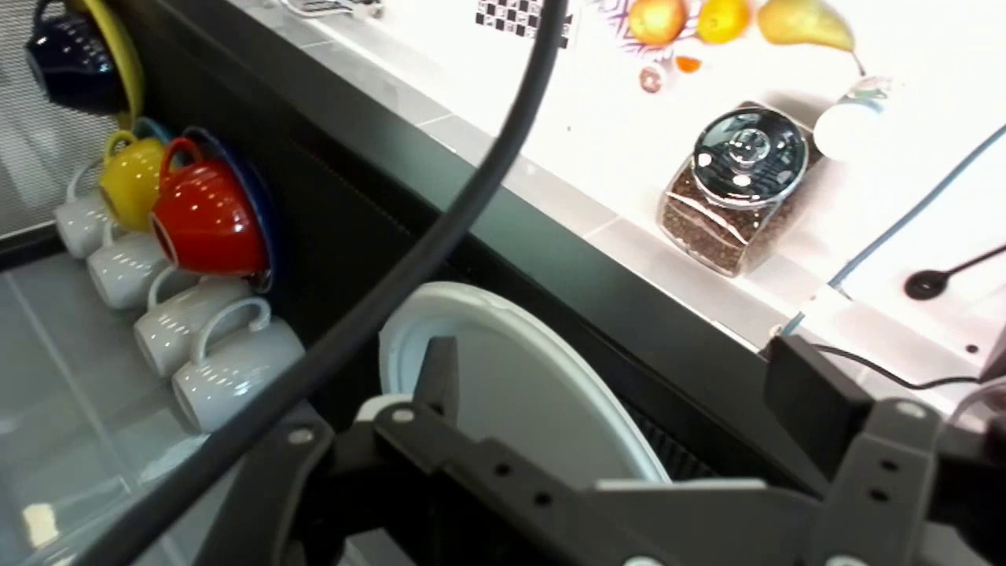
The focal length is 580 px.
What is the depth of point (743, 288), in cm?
82.1
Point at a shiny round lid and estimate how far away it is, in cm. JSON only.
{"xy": [750, 161], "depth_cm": 68.1}
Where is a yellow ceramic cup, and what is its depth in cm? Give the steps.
Pixel: (134, 185)
Opposite edges: (120, 225), (138, 138)
Apparent size = √((138 − 120)² + (225 − 138)²) = 89 px
Real size ≈ 8.2 cm
Distance = focal length × real size / apparent size = 580 × 8.2 / 89 = 53.4 cm
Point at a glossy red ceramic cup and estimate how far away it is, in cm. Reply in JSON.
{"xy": [208, 224], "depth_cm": 41.9}
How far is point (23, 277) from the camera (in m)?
0.64
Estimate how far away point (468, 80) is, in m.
1.17
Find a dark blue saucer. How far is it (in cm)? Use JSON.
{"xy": [259, 212], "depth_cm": 41.6}
